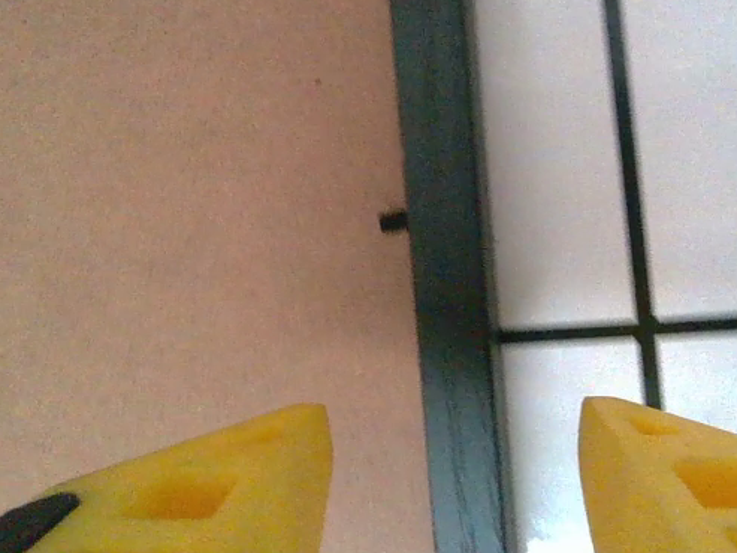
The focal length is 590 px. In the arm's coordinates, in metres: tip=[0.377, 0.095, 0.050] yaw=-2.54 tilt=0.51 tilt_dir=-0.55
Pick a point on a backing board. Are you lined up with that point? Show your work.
Backing board: pixel (171, 148)
Where the gripper would land: (478, 387)
Offset right in the picture ≈ -0.075 m
Offset up in the picture ≈ 0.052 m
Picture right, in the arm's axes = (cos(yaw), sin(yaw)) = (cos(-2.54), sin(-2.54)) = (-0.824, -0.566)
Picture up, in the arm's axes = (-sin(yaw), cos(yaw)) = (0.566, -0.824)
Move = offset right × picture right + offset up × picture up = -0.075 × (-0.824, -0.566) + 0.052 × (0.566, -0.824) = (0.091, 0.000) m
Goal = tip + move = (0.377, 0.095) + (0.091, 0.000) = (0.468, 0.095) m
Distance to move = √(0.091² + 0.000²) = 0.091 m
Lined up (within 0.02 m)? 0.091 ≥ 0.02, so no
